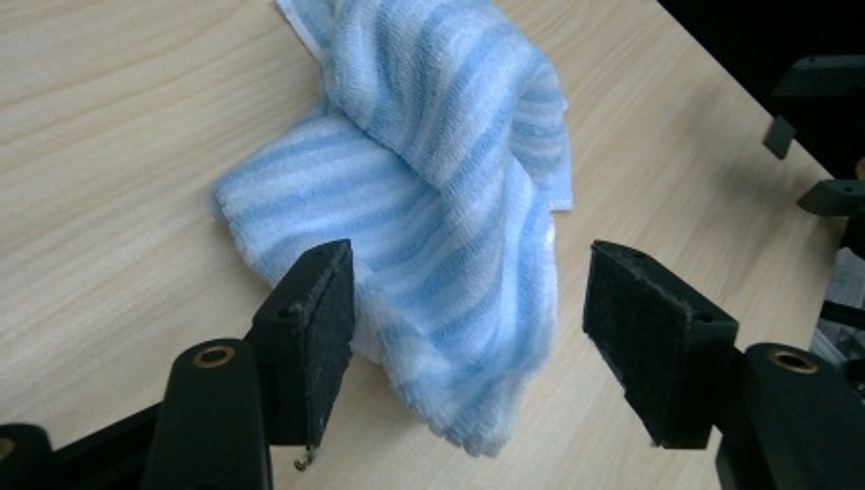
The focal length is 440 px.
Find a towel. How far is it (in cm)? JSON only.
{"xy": [449, 235], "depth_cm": 15.6}
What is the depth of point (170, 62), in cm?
20.7
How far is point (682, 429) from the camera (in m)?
0.074
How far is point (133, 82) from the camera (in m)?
0.197
